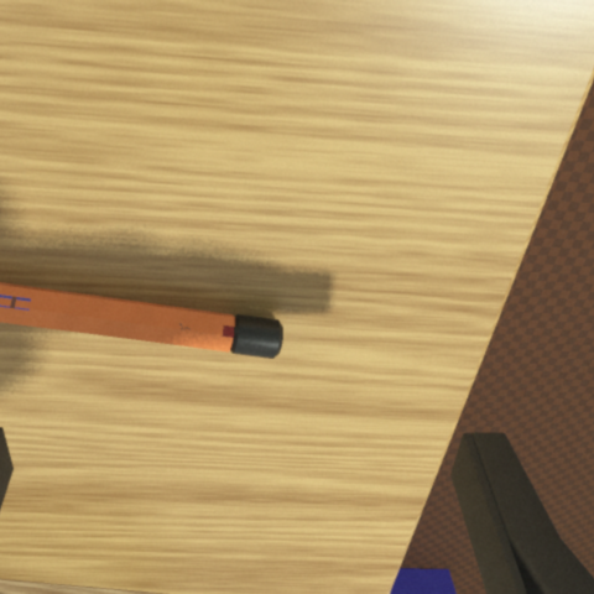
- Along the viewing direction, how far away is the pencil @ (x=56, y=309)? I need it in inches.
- 5.6 inches
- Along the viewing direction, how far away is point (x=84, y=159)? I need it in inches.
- 5.2 inches
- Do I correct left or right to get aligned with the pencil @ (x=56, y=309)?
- left
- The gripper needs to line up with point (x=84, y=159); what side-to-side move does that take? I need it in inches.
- 1.1 inches to the left
